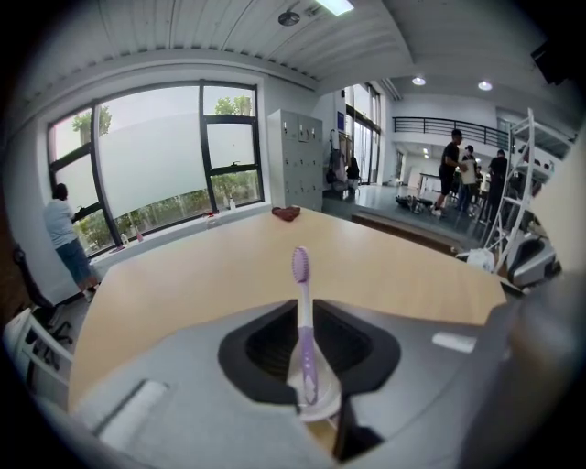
[INFO] the spot at pixel <212, 222> depth (from camera) (millimetres): 1668
[INFO] lens-to-spot at pixel <314, 214> distance (millimetres): 680
[INFO] estimated depth of the spot at pixel <213, 222> (millimetres): 1675
[INFO] lens-to-spot at pixel <345, 146> distance (millimetres): 2520
[INFO] the spot at pixel <202, 296> depth (millimetres): 241
